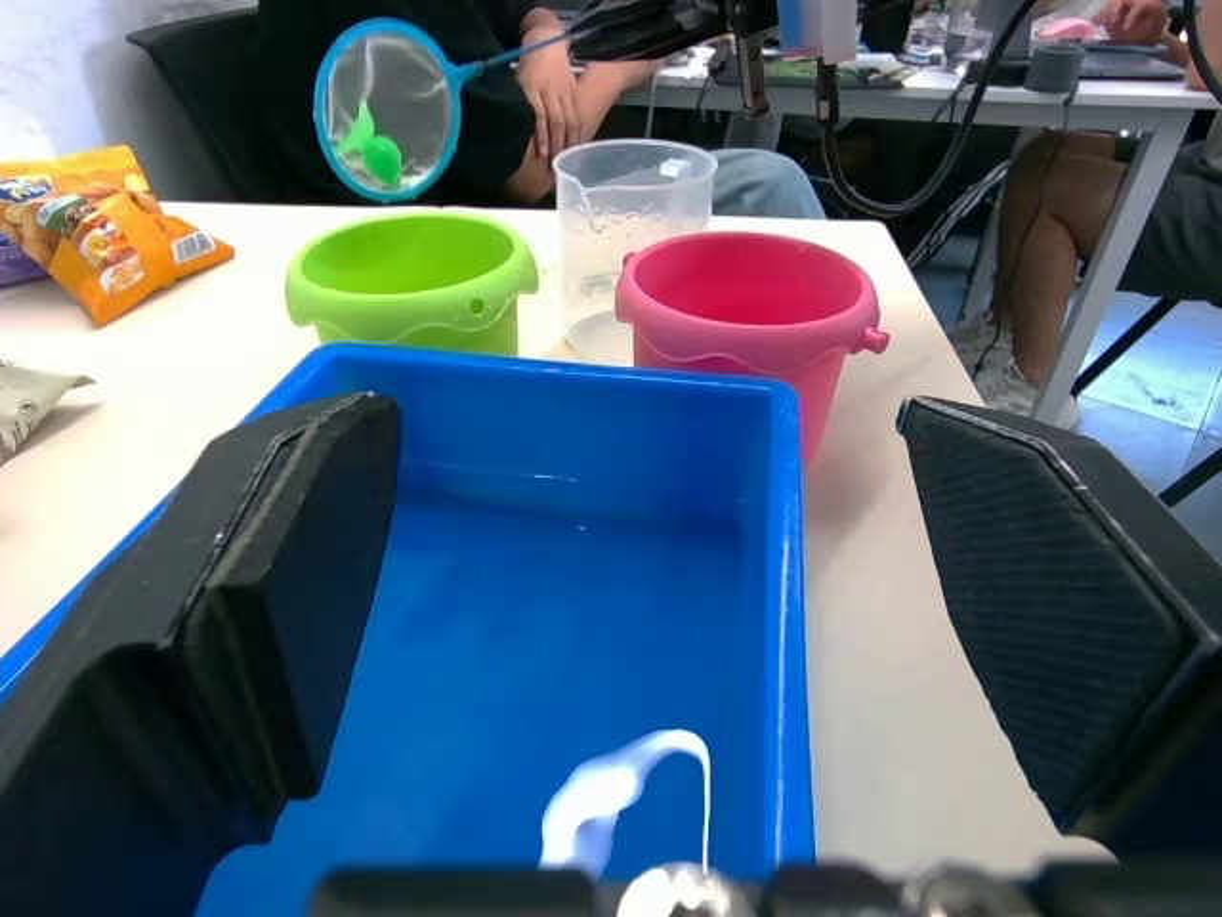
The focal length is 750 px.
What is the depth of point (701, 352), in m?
0.322
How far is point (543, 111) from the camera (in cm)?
90.2
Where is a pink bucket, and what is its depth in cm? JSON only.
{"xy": [745, 304], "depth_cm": 42.4}
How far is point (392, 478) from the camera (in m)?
0.094
